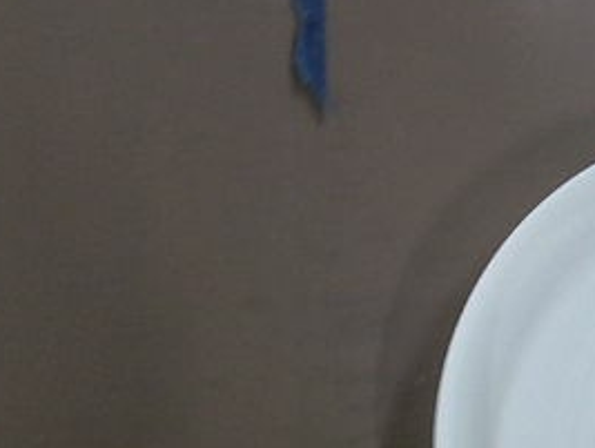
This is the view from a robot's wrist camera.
How far is the spot at pixel 406,250 from me, looking through this camera in centimeters? Number only. Answer: 29.0
How far away from the viewer does the spot at pixel 132,85 sit in centimeters? Number only. Answer: 29.6
Is the spot at pixel 573,351 less than 20 cm out from the lens? Answer: nope
Tell me the distance from the viewpoint to the spot at pixel 502,121. Report lengths in centimeters. Number only. Answer: 29.9
how about the spot at pixel 556,310, is it farther than 40 cm from the camera Answer: nope
What is the distance between the spot at pixel 406,250 and the spot at pixel 217,130, measured point to point in centimeters? Number only. Answer: 6.2
